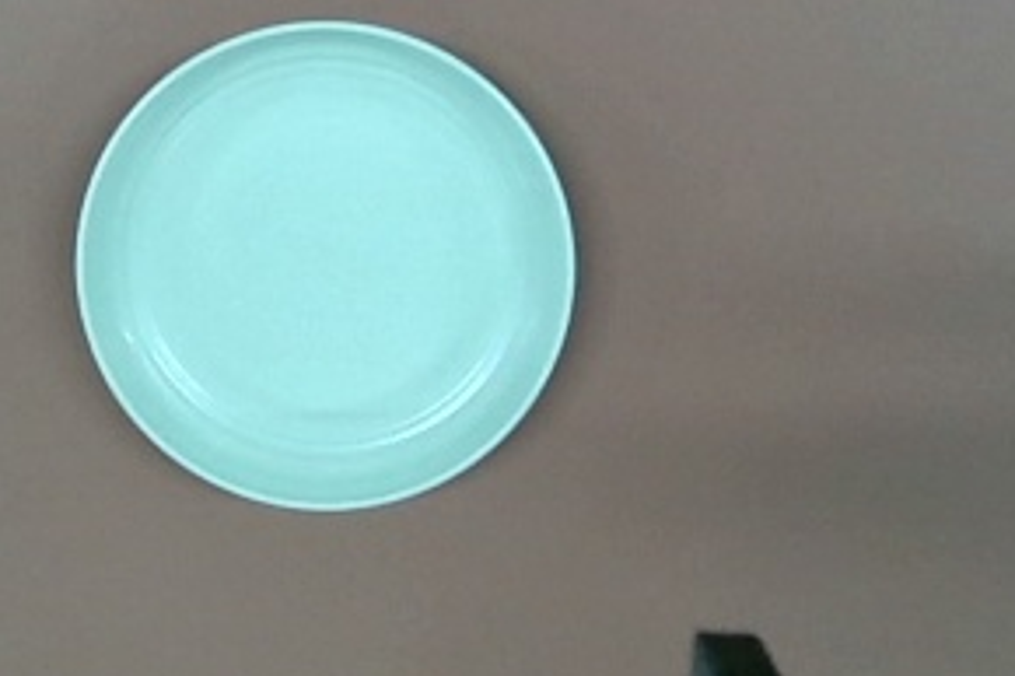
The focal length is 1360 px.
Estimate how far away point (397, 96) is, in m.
0.547
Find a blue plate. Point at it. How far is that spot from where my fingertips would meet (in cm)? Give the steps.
Where the fingertips would meet: pixel (304, 663), depth: about 16.4 cm
Blue plate: pixel (327, 218), depth: about 55.8 cm
Forward = object depth - fingertip depth = 55.8 - 16.4 = 39.4 cm
Right of the fingertips: about -1.7 cm
Down from the fingertips: about -4.0 cm
Total distance = sqrt(forward^2 + right^2 + down^2) = sqrt(39.4^2 + (-1.7)^2 + (-4.0)^2) = 39.6 cm
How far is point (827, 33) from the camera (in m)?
0.547
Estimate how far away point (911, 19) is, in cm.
54.6
